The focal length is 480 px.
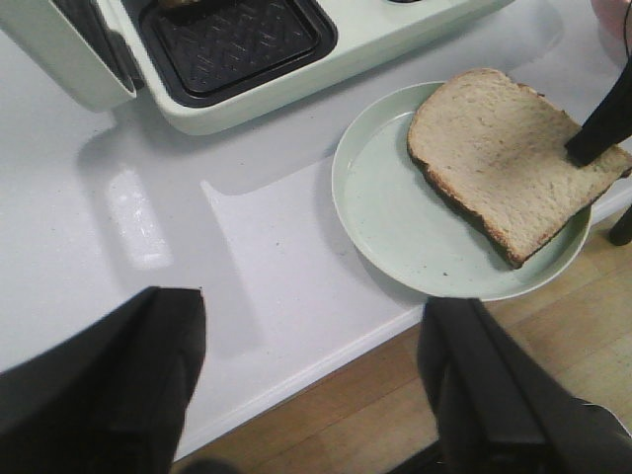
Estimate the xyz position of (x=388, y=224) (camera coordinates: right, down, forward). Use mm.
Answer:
(52, 7, 353)

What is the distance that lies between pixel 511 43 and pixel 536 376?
1.376 ft

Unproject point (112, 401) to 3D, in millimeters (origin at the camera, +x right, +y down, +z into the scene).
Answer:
(-32, 29, 77)

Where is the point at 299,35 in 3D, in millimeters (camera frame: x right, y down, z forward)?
(-13, -139, 376)

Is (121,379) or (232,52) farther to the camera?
(232,52)

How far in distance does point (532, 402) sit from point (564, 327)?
1.158 metres

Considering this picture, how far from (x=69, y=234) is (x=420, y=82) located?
309 mm

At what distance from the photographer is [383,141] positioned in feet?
1.268

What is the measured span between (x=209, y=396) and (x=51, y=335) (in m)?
0.119

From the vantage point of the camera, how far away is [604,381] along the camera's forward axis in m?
1.031

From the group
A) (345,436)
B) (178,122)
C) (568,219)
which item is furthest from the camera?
(345,436)

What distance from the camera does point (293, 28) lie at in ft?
1.249

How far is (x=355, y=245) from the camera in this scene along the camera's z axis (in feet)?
1.158

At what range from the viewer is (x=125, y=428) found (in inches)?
2.83

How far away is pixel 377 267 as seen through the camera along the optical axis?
0.326 metres

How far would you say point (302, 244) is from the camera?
355 mm

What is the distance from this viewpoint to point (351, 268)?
0.345 meters

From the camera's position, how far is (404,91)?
0.389m

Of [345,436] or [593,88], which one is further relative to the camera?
[345,436]

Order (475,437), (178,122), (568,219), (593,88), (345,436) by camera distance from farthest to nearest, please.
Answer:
(345,436) > (593,88) > (178,122) > (568,219) > (475,437)

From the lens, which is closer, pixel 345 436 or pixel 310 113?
pixel 310 113

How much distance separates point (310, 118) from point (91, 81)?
0.588 ft
